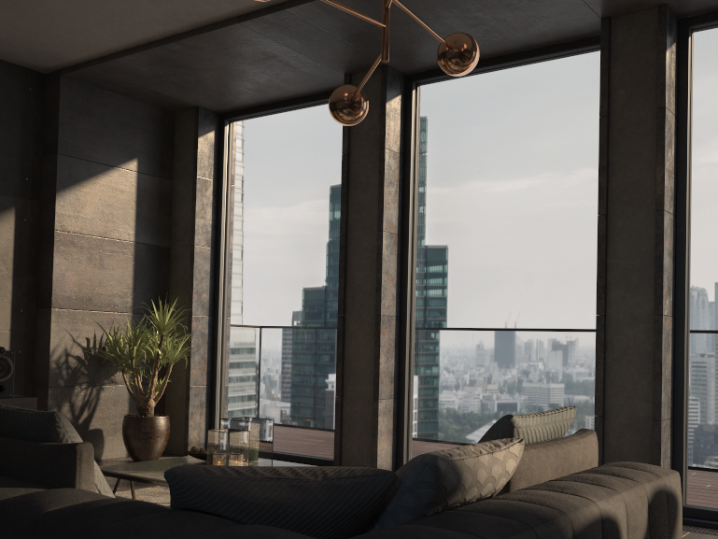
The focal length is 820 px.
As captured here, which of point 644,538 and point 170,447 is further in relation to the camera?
point 170,447

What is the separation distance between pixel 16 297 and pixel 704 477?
16.1ft

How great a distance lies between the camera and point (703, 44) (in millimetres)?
5131

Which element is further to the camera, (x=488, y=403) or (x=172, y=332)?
(x=172, y=332)

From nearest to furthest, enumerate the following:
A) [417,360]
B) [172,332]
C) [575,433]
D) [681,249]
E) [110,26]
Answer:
1. [575,433]
2. [681,249]
3. [110,26]
4. [417,360]
5. [172,332]

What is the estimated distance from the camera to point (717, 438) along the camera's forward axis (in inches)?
191

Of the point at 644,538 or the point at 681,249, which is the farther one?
the point at 681,249

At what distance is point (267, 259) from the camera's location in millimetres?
6930

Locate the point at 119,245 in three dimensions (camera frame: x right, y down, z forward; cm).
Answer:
(-198, -20, 676)

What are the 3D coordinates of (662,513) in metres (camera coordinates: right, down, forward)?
(0.95, 0.76, 2.59)

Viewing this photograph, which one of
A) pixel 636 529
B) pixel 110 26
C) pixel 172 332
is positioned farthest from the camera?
pixel 172 332

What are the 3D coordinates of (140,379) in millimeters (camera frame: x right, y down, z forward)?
(-1740, 876, 6446)

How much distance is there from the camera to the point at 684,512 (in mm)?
4867

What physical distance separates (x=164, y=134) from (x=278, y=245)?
1.47m

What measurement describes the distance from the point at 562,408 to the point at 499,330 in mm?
2782

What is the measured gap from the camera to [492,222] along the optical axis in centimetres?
579

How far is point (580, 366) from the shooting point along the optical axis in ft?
17.5

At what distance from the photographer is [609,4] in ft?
16.4

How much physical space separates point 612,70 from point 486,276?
153 cm

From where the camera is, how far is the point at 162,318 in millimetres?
6305

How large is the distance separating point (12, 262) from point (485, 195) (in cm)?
356

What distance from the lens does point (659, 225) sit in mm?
4866

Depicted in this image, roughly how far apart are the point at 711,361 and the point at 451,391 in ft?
5.63
